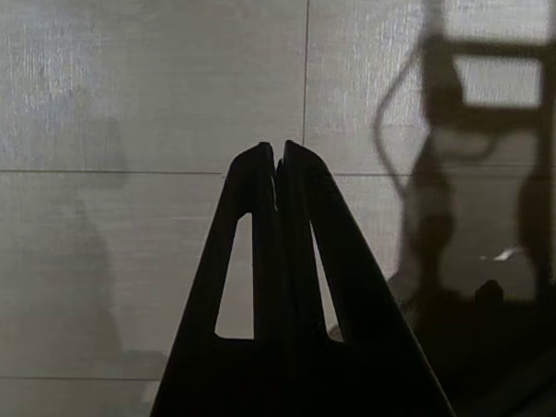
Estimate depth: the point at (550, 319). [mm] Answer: 567mm
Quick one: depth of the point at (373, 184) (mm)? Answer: 526mm
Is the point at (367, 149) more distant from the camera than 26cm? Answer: yes
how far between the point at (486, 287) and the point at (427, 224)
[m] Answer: 0.08m
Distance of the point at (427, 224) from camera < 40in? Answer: yes
